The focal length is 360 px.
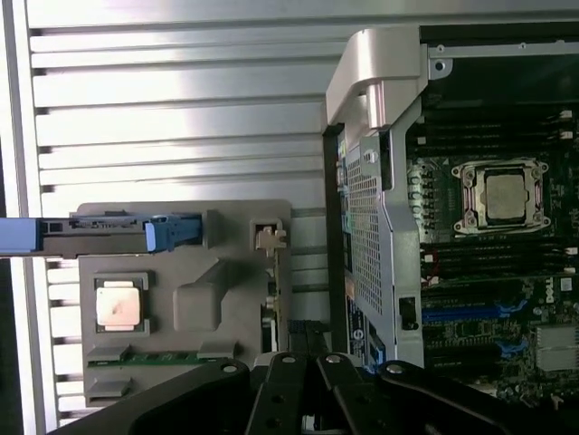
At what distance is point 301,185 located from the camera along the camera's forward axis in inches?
14.79

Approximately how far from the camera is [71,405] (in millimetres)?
378

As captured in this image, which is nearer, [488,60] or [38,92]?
[488,60]

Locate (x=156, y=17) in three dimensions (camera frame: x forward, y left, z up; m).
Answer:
(0.365, 0.136, 0.211)

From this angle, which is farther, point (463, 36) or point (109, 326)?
point (109, 326)

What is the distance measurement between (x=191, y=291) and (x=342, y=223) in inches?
6.93

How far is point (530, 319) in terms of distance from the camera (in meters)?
0.367

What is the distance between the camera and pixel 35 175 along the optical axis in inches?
14.46

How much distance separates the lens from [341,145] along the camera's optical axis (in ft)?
1.111

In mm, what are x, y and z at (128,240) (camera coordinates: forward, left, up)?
(217, 98, -12)

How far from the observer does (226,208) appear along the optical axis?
0.370 m

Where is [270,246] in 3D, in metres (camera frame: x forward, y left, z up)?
(0.251, 0.013, -0.017)

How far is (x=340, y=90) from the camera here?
25.2 centimetres

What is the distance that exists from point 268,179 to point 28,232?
0.715 feet

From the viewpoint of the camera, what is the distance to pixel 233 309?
37.4 centimetres

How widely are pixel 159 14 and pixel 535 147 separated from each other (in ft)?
1.341

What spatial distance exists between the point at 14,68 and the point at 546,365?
62.6 cm

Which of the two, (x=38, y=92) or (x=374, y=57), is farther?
(x=38, y=92)

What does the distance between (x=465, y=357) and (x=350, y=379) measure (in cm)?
33.1

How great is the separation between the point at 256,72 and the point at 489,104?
0.781ft

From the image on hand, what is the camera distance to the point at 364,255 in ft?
0.920
